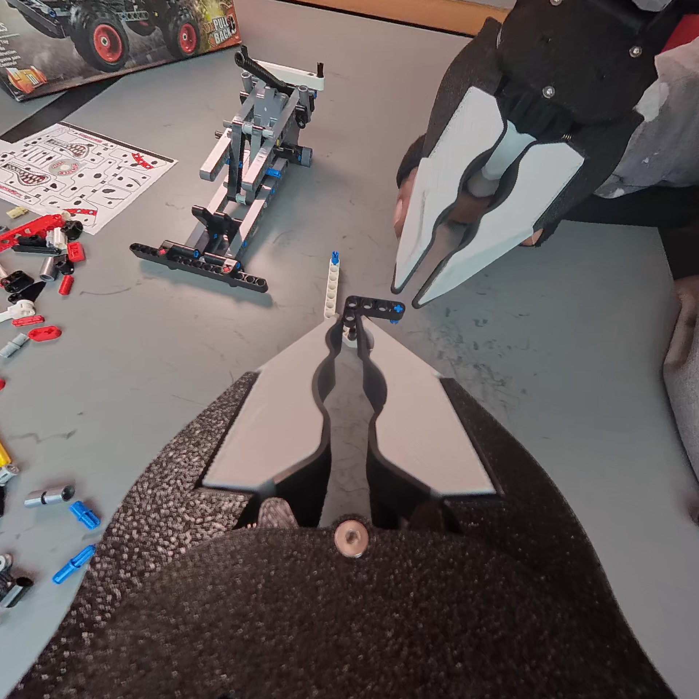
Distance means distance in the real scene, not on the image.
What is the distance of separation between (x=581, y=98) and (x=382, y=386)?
16.6 cm

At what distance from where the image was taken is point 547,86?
136 mm

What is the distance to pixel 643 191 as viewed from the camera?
0.255 meters

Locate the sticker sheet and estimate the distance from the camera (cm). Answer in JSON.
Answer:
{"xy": [75, 170], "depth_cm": 25.8}

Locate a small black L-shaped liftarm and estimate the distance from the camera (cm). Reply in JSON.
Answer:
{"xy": [376, 305], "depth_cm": 15.3}

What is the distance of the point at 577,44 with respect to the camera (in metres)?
0.135

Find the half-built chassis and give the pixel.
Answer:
(242, 177)

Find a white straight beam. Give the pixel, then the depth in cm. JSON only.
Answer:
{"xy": [332, 285], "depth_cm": 21.2}

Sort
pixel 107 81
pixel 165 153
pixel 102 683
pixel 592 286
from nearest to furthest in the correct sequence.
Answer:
pixel 102 683
pixel 592 286
pixel 165 153
pixel 107 81

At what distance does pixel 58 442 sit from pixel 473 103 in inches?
10.84

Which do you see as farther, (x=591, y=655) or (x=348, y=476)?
(x=348, y=476)

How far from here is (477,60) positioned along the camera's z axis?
0.462 ft

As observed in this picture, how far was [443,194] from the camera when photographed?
0.141 meters

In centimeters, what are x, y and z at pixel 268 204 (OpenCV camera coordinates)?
(-7.1, -12.7, 25.6)

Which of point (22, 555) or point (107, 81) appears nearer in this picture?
point (22, 555)

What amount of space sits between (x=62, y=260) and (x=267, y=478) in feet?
0.809

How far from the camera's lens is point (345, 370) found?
0.620 feet

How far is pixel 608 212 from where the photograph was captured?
10.20 inches

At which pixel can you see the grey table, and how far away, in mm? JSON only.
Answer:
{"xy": [492, 378], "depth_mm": 193}

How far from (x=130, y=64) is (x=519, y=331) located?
49.6 centimetres

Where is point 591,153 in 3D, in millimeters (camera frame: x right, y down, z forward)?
(115, -93, 139)

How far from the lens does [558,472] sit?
0.552 ft
